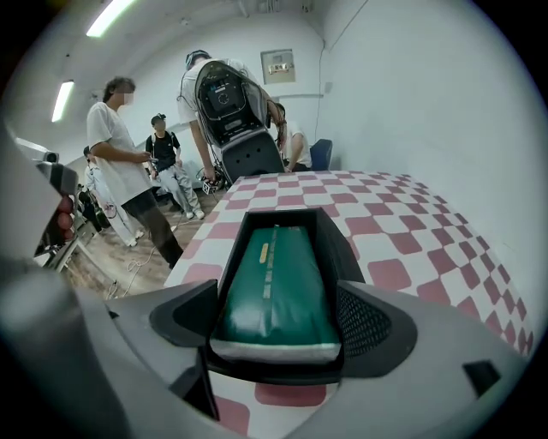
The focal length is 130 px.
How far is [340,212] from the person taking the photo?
0.34 metres

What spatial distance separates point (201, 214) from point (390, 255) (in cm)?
231.4

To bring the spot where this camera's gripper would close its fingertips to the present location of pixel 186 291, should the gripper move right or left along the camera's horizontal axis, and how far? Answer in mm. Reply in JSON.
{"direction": "left", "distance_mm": 41}

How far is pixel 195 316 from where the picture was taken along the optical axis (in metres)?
0.06

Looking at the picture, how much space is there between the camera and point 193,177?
8.148 feet

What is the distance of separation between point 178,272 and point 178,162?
7.295 ft

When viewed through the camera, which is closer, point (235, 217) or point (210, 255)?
point (210, 255)

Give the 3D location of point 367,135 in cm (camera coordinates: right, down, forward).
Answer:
(81.9, -72.8, 86.7)

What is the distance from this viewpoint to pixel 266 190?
49.1 cm

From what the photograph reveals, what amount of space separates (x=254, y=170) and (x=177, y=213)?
236.2 cm

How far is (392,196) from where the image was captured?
0.38 metres

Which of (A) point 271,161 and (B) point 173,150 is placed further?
(B) point 173,150

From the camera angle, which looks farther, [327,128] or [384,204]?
[327,128]

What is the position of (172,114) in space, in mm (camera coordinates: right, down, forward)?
(-1872, -1918, 1623)

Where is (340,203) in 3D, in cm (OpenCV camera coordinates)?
(20.5, -4.6, 37.2)

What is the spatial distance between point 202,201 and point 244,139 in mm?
2230

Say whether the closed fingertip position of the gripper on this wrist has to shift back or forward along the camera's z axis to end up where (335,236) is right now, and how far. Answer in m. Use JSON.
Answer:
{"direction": "forward", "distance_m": 0.052}

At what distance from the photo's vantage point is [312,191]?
450 millimetres

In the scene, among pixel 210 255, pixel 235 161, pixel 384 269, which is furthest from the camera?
pixel 235 161

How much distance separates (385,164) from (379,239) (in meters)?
0.88

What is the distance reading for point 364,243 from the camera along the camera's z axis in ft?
0.81

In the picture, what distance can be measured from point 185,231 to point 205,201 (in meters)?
0.83

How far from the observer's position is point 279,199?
16.81 inches

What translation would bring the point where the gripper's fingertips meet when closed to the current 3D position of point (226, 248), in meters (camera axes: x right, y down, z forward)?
(-0.101, 0.015, 0.175)

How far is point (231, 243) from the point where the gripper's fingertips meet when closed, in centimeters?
20.8

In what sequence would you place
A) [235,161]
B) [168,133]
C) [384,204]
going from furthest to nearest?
[168,133]
[235,161]
[384,204]

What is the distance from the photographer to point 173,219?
2.07 metres
